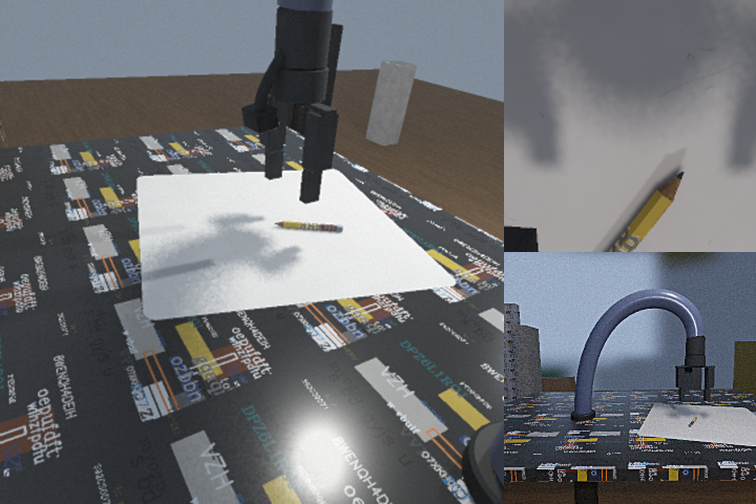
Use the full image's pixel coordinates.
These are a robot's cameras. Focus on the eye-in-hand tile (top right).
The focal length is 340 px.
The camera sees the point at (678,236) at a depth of 17 centimetres.
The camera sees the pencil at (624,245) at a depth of 16 centimetres.
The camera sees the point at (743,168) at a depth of 16 centimetres.
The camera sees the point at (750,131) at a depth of 16 centimetres.
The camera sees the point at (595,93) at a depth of 16 centimetres.
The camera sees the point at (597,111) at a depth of 16 centimetres.
